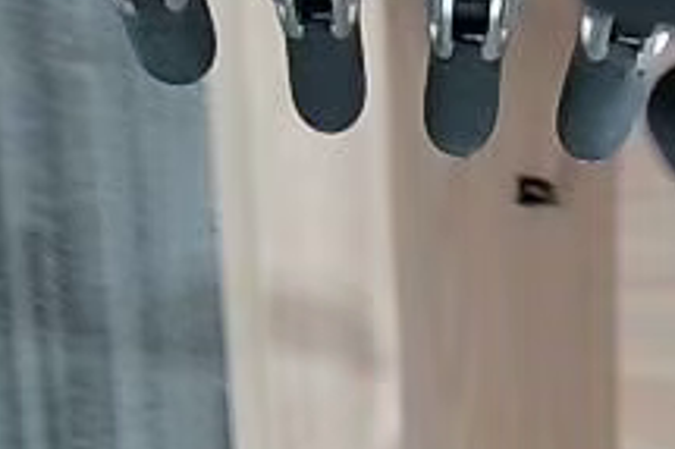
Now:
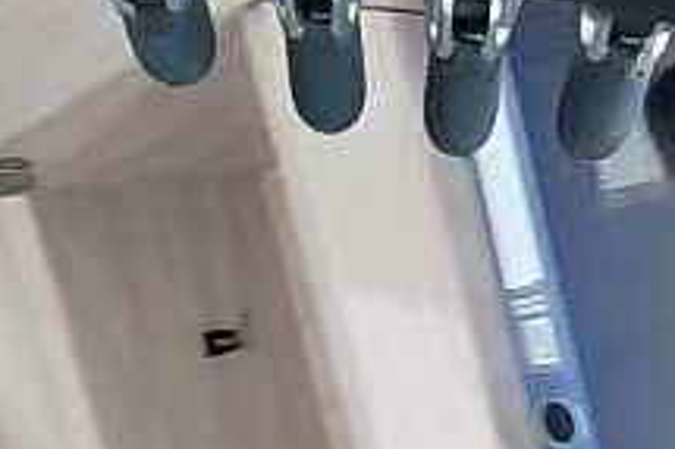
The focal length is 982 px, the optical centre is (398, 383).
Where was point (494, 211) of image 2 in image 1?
out of view
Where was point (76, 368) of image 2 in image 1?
[386, 183]
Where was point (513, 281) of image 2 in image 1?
out of view
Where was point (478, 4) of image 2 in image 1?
on the gripper
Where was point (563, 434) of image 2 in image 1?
out of view
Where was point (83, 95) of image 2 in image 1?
out of view
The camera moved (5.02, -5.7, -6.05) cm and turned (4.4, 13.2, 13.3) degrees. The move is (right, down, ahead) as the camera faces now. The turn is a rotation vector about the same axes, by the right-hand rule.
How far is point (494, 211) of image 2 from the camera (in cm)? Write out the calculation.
Same point in image 1: out of view, so can't triangulate
Estimated depth ≈ 53.7 cm
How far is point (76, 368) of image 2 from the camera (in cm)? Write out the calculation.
Same point in image 1: (386, 183)
Lens distortion: small
Corrected for the turn = (386, 183) rotated by (-4.4, -13.2, -13.3) degrees = (120, 289)
Shift in y = 289 − 368 = -79 px
Pixels from centre = 289 − 383 = -94 px
Depth = (focal length × move down − pixels from centre × move ahead) ÷ shift = (982 × (-5.7) − (-94) × (-6.05)) ÷ (-79) = (-5597.4 − 568.7) ÷ (-79) = -6166.1 ÷ (-79) = 78.1 cm
